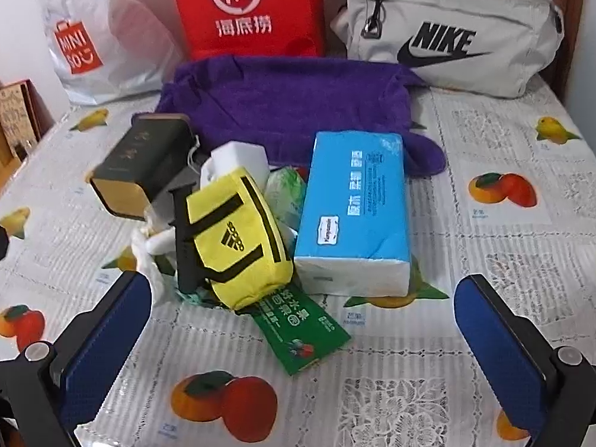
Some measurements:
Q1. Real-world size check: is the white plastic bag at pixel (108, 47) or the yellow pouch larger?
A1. the white plastic bag

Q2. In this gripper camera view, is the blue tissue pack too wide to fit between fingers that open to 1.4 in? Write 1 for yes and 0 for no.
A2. 1

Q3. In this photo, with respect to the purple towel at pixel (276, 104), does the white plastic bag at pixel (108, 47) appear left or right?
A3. left

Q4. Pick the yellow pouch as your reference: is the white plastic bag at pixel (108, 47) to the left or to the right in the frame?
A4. left

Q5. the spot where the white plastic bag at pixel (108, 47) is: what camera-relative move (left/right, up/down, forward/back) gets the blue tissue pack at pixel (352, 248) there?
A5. 13.7 in left / 10.0 in up / 9.5 in forward

